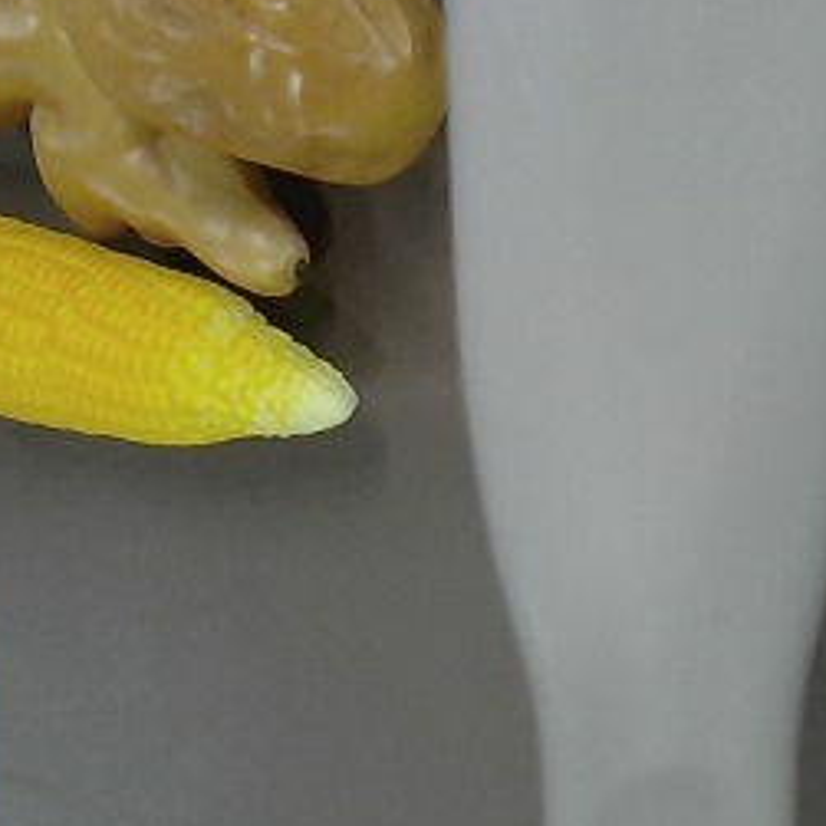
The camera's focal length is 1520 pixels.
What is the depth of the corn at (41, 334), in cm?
37.4
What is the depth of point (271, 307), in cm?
37.6
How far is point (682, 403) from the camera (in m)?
0.128
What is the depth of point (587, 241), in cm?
12.8
